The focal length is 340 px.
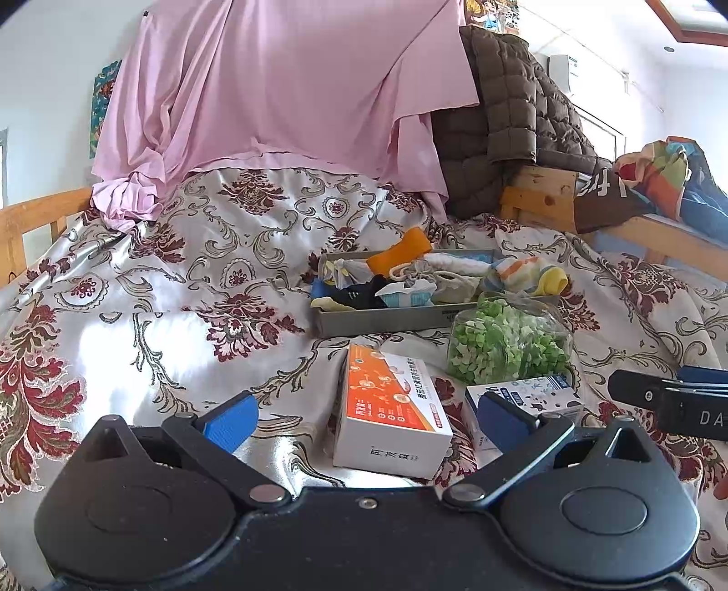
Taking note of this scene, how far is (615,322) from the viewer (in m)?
0.41

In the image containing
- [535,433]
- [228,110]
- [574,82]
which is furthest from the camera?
[574,82]

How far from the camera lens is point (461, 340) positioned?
1.164 ft

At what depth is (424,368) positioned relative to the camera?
315 mm

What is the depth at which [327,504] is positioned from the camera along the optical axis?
0.187 feet

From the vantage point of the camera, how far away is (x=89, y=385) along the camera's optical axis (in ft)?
0.60

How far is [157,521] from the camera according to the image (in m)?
0.04

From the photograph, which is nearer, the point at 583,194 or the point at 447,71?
the point at 583,194

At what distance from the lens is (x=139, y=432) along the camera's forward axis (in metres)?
0.08

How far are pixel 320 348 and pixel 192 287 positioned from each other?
0.824 ft

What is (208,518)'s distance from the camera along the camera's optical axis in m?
0.05

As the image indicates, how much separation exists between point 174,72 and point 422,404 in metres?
1.22

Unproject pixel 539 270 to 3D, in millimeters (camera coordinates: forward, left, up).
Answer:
(443, -246, 62)

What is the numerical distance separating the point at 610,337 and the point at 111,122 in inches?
55.41

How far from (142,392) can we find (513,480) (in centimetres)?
28.6

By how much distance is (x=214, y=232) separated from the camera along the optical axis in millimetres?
582

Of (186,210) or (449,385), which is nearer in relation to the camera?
(449,385)

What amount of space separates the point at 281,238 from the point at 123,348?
1.400 ft

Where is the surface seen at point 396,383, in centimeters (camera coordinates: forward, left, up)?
(27.1, -2.3, -5.6)

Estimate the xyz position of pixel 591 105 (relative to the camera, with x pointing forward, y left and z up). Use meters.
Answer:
(1.327, -1.249, 1.168)

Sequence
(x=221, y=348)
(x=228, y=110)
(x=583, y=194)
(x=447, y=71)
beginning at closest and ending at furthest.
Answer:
(x=221, y=348) < (x=583, y=194) < (x=447, y=71) < (x=228, y=110)

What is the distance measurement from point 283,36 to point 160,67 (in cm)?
43.3

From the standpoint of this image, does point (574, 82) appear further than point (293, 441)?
Yes
